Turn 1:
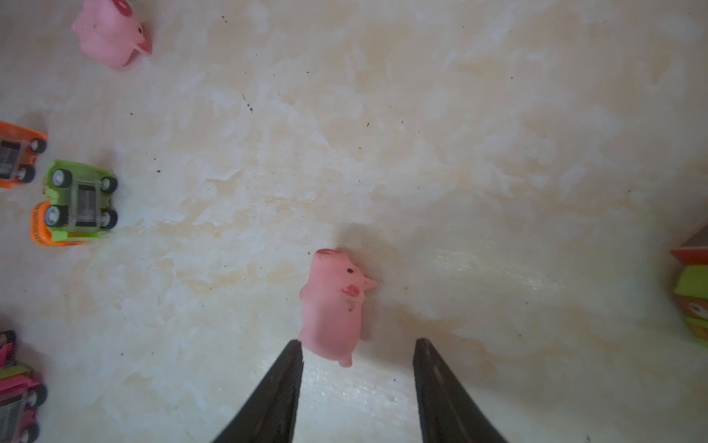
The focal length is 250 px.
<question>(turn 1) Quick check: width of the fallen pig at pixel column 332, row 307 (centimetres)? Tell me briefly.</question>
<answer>Just about 3.0 cm.</answer>
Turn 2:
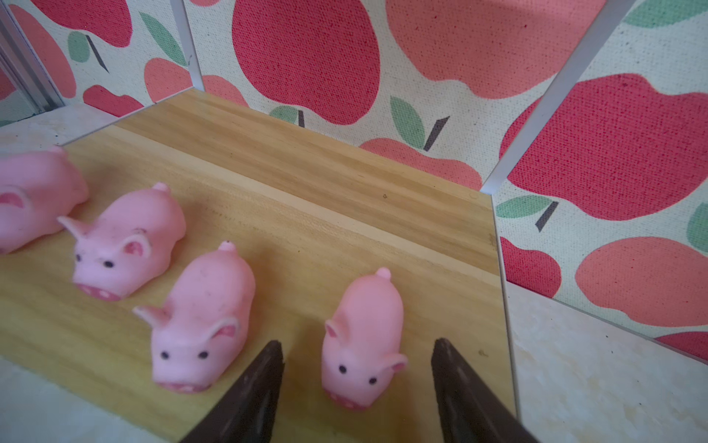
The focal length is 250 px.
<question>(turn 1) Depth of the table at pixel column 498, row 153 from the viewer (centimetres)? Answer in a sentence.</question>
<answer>It's 12.7 cm away.</answer>
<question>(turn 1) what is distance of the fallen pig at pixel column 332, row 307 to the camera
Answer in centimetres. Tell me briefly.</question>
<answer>Close to 10.8 cm.</answer>
